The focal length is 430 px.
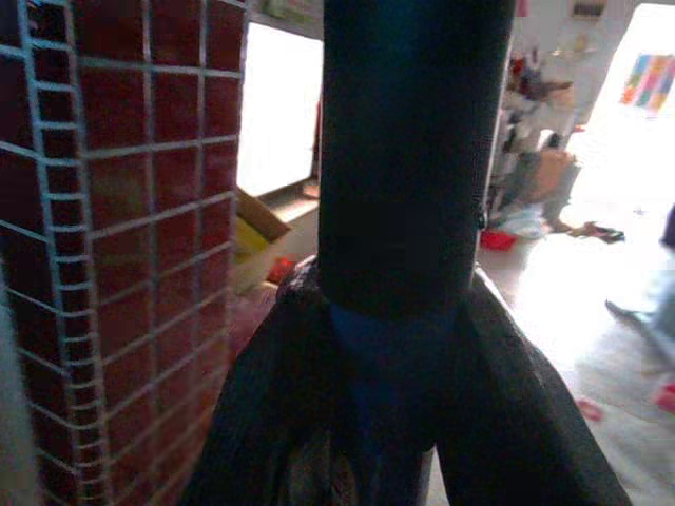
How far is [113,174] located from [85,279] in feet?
0.22

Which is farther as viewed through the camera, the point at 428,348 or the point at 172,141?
the point at 172,141

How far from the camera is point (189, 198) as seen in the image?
1.069 feet

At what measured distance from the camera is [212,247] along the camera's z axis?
1.234 ft

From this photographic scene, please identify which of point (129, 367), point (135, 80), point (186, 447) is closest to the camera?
point (135, 80)

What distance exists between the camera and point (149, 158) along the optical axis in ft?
0.90

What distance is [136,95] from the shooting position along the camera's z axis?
250mm

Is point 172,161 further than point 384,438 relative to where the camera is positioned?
Yes

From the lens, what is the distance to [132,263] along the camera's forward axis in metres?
0.29

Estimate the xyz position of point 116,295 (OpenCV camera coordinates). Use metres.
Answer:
(-0.147, 0.031, 0.285)

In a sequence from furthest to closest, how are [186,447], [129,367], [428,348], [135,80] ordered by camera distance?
[186,447]
[129,367]
[135,80]
[428,348]

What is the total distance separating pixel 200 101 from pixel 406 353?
0.942 feet

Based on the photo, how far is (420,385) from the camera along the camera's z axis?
6.6cm

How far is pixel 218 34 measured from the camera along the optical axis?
11.74 inches

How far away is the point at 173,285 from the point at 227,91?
157mm

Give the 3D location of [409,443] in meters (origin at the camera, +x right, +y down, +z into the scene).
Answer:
(0.012, 0.034, 0.074)

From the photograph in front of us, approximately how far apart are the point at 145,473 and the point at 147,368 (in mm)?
118

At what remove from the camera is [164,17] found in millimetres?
250

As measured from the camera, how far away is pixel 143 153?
0.882 ft

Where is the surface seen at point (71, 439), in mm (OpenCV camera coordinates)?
(-193, 138, 311)

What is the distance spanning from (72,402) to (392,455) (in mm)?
297

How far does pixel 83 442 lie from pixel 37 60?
0.26m
